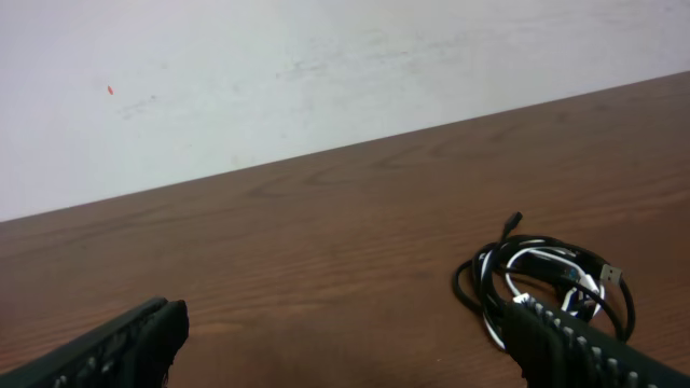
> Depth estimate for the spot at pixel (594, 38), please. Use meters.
0.634
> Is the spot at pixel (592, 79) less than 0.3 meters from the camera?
No.
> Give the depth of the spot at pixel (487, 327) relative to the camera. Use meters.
0.268
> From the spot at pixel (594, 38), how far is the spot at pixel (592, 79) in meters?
0.077
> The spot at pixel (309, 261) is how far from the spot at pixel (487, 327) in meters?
0.184
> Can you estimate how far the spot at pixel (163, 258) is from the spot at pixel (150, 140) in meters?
0.226
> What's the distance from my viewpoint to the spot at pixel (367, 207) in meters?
0.447
